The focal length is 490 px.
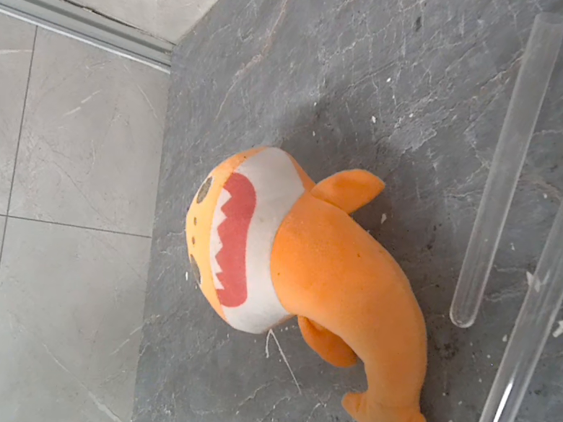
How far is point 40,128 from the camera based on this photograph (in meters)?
0.72

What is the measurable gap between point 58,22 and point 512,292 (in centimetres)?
72.3

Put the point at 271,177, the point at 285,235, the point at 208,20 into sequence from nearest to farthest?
1. the point at 285,235
2. the point at 271,177
3. the point at 208,20

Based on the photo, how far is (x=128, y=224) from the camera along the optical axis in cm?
76.9

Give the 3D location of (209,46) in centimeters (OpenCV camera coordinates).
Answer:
(-8.8, -19.4, 63.8)

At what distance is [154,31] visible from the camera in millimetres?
776

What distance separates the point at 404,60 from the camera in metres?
0.32

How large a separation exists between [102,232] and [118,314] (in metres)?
0.12

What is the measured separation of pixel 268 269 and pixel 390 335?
0.08 meters

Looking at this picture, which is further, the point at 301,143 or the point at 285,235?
the point at 301,143

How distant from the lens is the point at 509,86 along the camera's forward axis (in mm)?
247

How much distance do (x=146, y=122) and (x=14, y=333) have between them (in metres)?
0.34

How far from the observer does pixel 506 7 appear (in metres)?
0.26

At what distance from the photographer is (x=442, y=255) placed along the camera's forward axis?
0.884 ft

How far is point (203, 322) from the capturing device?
531 mm

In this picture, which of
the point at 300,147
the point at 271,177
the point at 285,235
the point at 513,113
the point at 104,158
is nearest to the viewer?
the point at 513,113

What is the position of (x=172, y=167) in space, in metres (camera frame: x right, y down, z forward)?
(-0.145, -0.054, 0.686)

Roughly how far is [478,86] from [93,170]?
0.62 meters

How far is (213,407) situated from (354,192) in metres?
0.29

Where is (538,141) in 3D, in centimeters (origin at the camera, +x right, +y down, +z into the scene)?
(12.7, -3.2, 22.7)

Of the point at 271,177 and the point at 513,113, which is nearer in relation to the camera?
the point at 513,113

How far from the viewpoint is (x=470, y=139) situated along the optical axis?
0.863 feet
